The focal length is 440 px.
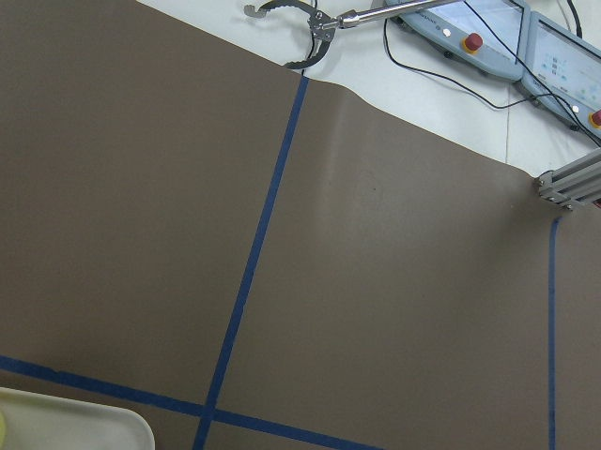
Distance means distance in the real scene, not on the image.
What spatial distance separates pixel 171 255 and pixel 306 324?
15.3 centimetres

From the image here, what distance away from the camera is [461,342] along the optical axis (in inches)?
19.95

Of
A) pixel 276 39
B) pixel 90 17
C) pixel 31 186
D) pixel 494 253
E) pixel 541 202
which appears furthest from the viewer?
pixel 276 39

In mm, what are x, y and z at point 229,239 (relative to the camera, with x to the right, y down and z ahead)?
(-74, 12, 450)

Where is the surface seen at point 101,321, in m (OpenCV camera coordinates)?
(-0.177, 0.083, 0.387)

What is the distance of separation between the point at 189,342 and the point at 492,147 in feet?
2.053

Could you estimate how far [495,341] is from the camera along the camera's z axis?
0.524 meters

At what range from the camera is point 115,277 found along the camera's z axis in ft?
1.319

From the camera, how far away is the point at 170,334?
1.323ft

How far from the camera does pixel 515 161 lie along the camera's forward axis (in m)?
0.781

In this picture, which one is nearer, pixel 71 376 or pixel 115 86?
pixel 71 376

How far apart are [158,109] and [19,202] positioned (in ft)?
0.537

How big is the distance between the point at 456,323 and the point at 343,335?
148 mm

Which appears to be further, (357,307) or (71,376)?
(357,307)

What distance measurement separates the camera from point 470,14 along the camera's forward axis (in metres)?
0.817

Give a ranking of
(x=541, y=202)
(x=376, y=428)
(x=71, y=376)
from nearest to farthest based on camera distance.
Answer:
(x=71, y=376)
(x=376, y=428)
(x=541, y=202)

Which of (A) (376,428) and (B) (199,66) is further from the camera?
(B) (199,66)

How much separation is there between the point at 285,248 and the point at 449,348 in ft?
0.724

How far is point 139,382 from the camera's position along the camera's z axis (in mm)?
383

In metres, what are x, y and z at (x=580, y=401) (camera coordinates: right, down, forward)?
(0.348, 0.217, 0.540)

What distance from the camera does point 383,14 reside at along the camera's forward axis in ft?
2.397

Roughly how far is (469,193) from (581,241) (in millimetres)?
199

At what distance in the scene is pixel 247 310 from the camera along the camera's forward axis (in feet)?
1.424
